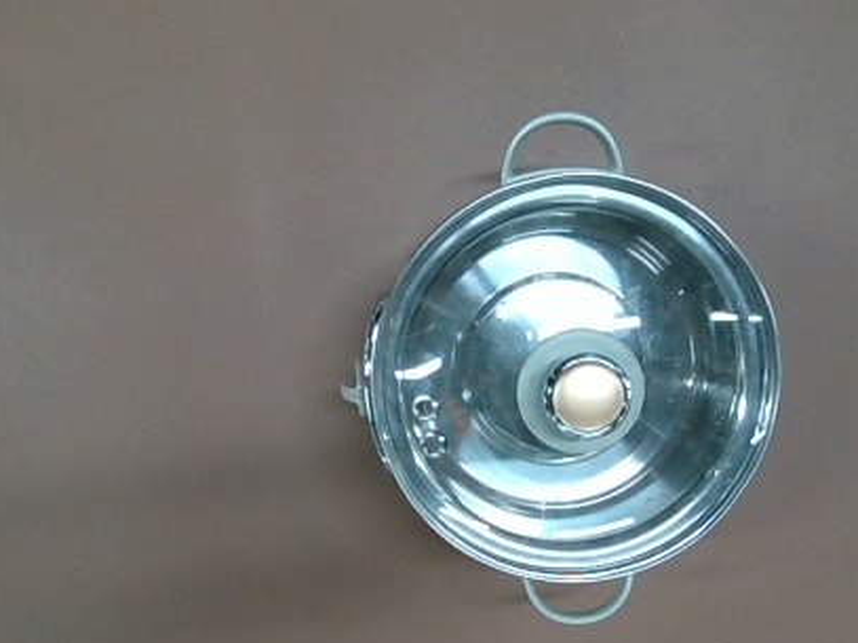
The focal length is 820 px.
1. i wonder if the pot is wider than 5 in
yes
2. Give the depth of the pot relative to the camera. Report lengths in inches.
21.1 in, roughly.
